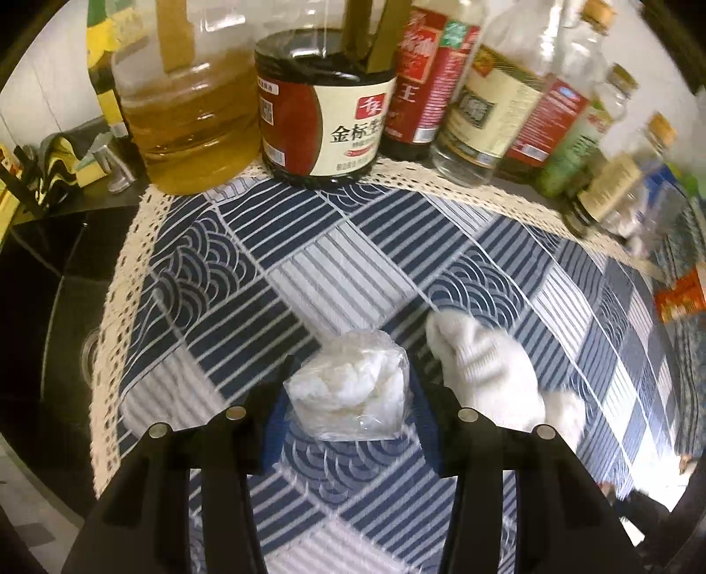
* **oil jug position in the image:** <190, 111>
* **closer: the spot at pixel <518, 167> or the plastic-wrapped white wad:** plastic-wrapped white wad
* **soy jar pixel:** <327, 111>
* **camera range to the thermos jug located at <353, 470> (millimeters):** No thermos jug in this image.
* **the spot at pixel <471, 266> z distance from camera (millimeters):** 202
